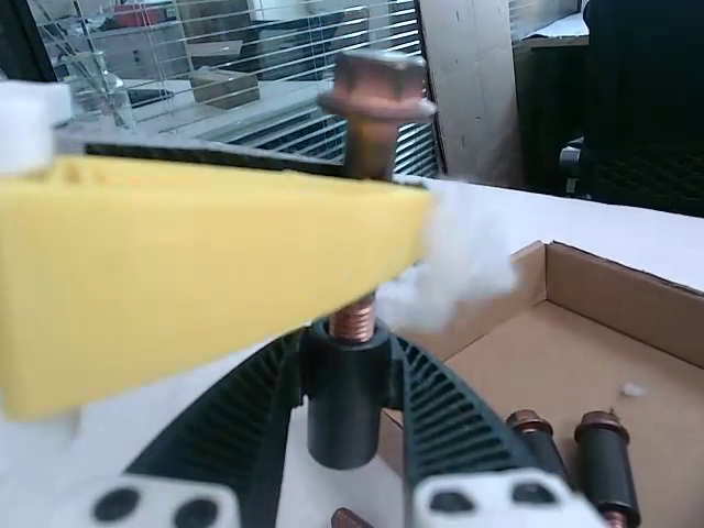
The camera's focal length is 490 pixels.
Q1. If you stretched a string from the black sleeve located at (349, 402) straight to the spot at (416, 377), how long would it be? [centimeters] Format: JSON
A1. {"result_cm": 2.2}

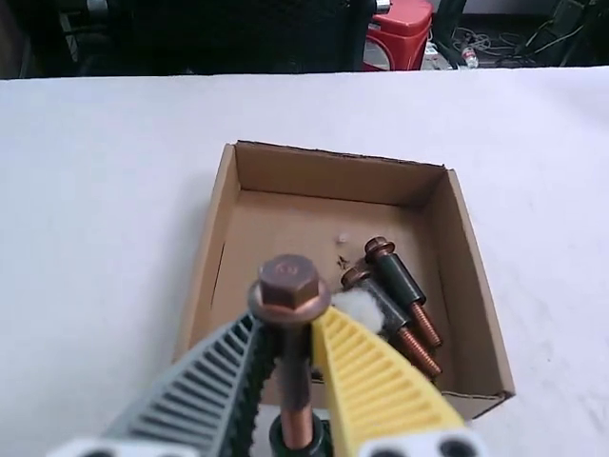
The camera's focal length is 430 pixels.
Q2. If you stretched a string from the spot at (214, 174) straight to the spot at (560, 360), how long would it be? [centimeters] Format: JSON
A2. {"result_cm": 28.3}

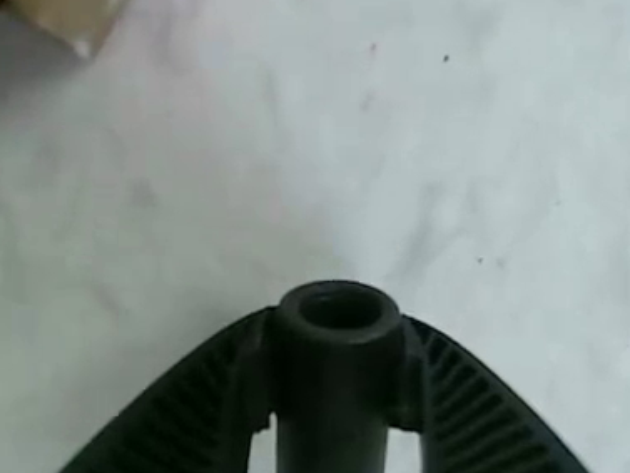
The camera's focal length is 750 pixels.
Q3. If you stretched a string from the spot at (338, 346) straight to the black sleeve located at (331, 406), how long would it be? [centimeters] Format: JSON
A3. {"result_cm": 1.1}

